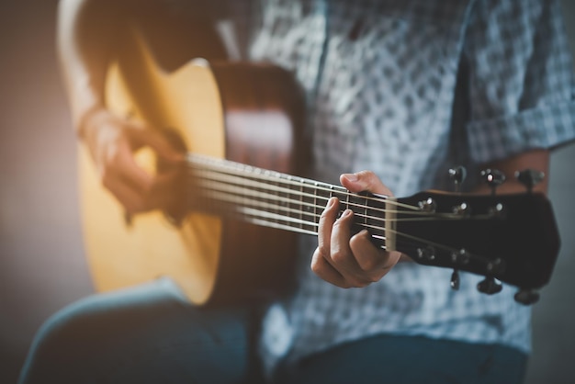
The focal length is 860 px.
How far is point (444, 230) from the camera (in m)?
0.701
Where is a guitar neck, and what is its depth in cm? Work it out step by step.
Pixel: (281, 198)
Opposite edges: (189, 180), (393, 220)
Size in pixels = sqrt((393 - 189)^2 + (220 - 180)^2) = 208 px
True size: about 21.4 cm
Depth = focal length * true size / size in pixels = 860 * 21.4 / 208 = 88.5 cm
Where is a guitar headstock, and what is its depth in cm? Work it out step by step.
Pixel: (483, 236)
Opposite edges: (397, 220), (557, 253)
Size in pixels = sqrt((557 - 397)^2 + (253 - 220)^2) = 163 px
True size: about 12.9 cm
Depth = focal length * true size / size in pixels = 860 * 12.9 / 163 = 68.1 cm
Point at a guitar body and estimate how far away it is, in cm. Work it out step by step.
Pixel: (207, 129)
Opposite edges: (183, 291), (214, 63)
Size in pixels = sqrt((214 - 183)^2 + (291 - 63)^2) = 230 px
True size: about 27.2 cm
Depth = focal length * true size / size in pixels = 860 * 27.2 / 230 = 101.7 cm
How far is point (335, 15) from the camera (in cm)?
100.1
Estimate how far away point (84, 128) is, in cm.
115.7
